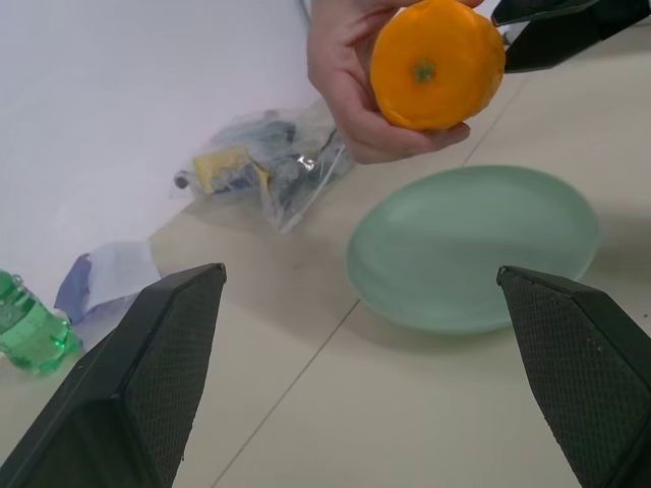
### Looking at this photo, what's the depth of the surface at x=589, y=380?
(1) 10.5 cm
(2) 6.9 cm
2

### Could you estimate how far the surface at x=546, y=235 is from the camera?
(1) 30.7 cm
(2) 14.8 cm
1

### From where the camera stands, is the surface at x=186, y=359 or the surface at x=396, y=361 closer?
(1) the surface at x=396, y=361
(2) the surface at x=186, y=359
2

### Checking: how far is the surface at x=546, y=235 from the surface at x=269, y=330?
(1) 2.5 cm
(2) 24.2 cm
(3) 5.4 cm
(4) 11.4 cm
2

### Depth check: which is nearer the camera, the surface at x=126, y=293 or the surface at x=269, y=330?
(1) the surface at x=269, y=330
(2) the surface at x=126, y=293
1

### distance camera the surface at x=159, y=440
(1) 3.6 cm
(2) 6.6 cm
2

### Estimate, in the real 3D scene, the distance from the surface at x=159, y=440 to the surface at x=396, y=361.
(1) 87.3 cm
(2) 45.2 cm
(3) 12.1 cm
(4) 23.4 cm
4

